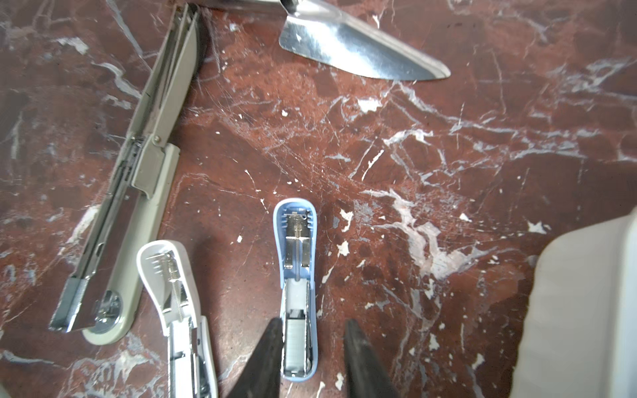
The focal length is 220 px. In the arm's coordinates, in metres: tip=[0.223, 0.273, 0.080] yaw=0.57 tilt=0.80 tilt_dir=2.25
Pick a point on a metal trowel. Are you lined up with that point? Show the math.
Metal trowel: pixel (323, 35)
Where the gripper would land if lowered vertically: (317, 310)
Gap right in the picture: about 0.009 m
Gap up in the picture: about 0.222 m
Picture right, in the arm's axes = (cos(yaw), sin(yaw)) = (cos(0.57), sin(0.57)) = (0.842, 0.540)
Picture up, in the arm's axes = (-sin(yaw), cos(yaw)) = (-0.540, 0.842)
Move = gap right * picture right + gap up * picture up = 0.009 * (0.842, 0.540) + 0.222 * (-0.540, 0.842) = (-0.112, 0.192) m
Target = tip + move = (0.223, 0.273) + (-0.112, 0.192) = (0.111, 0.465) m
Distance to move = sqrt((-0.112)^2 + 0.192^2) = 0.222 m
Lined up (within 0.02 m)? 0.222 >= 0.02, so no
